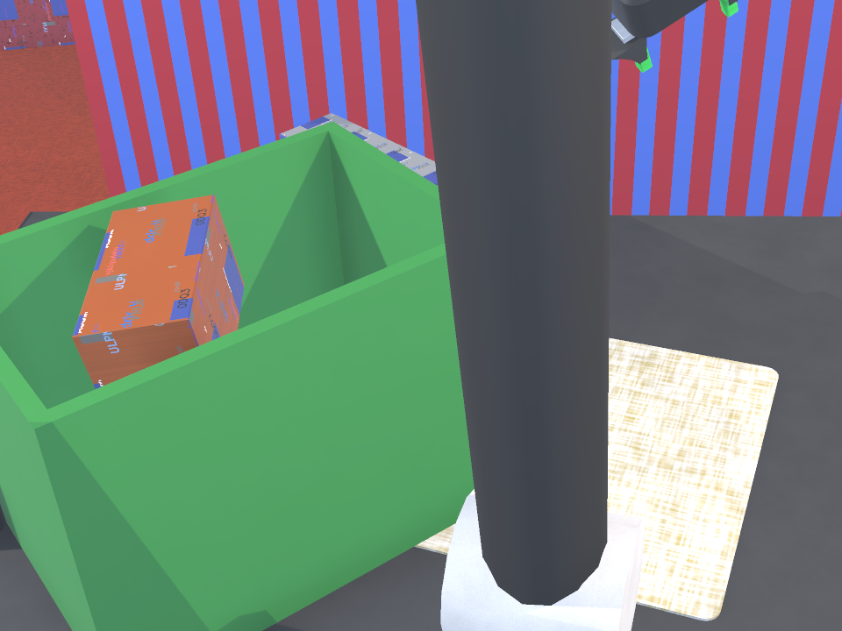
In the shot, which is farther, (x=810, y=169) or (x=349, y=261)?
(x=810, y=169)

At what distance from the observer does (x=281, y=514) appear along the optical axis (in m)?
0.72

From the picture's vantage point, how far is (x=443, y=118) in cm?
39.6

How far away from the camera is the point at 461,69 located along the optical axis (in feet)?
1.23

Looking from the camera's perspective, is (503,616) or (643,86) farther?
(643,86)

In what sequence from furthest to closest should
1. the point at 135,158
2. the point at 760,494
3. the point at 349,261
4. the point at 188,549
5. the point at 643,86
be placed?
the point at 135,158
the point at 643,86
the point at 349,261
the point at 760,494
the point at 188,549

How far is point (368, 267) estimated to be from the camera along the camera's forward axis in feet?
2.87

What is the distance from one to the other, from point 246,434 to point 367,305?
101mm

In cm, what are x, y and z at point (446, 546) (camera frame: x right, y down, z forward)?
(1.8, 15.8, 80.8)

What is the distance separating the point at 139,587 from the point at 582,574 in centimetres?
26.2

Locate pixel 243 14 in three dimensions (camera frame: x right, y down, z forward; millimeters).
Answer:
(-199, -338, 1330)

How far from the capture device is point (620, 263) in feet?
3.59

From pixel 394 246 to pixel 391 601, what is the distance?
242mm

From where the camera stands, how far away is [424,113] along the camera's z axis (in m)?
1.38

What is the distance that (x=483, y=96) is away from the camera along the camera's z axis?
37.7cm

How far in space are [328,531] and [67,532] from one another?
18.0 cm

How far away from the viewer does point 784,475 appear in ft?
2.79
